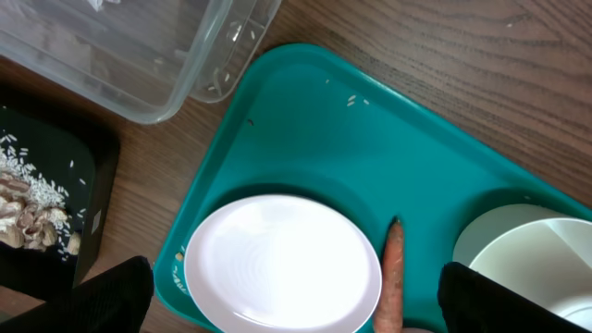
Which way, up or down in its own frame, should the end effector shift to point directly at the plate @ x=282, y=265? down
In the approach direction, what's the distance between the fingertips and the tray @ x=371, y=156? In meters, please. 0.161
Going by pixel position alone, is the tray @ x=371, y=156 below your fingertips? no
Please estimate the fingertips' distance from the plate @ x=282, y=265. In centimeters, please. 21.1
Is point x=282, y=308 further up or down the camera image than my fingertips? down
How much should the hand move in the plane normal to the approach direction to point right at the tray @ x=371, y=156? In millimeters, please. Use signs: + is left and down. [-63, 32]
